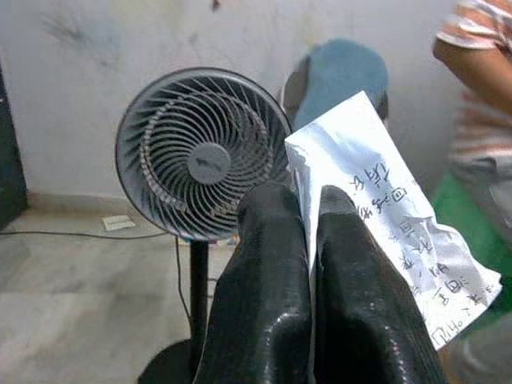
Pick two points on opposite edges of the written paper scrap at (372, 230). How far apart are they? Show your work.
Actual size ~ 7.6 cm
Endpoints: (297, 129), (453, 338)
Size in pixels = sqrt((453 - 297)**2 + (338 - 129)**2) = 261 px
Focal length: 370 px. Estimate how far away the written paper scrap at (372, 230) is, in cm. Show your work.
Distance = focal length * actual size / size in pixels = 370 * 7.6 / 261 = 10.8 cm
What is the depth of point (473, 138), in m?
0.821
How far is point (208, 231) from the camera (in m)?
0.555
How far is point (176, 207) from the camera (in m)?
0.540
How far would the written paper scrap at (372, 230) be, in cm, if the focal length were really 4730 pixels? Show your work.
Distance = focal length * actual size / size in pixels = 4730 * 7.6 / 261 = 137.7 cm
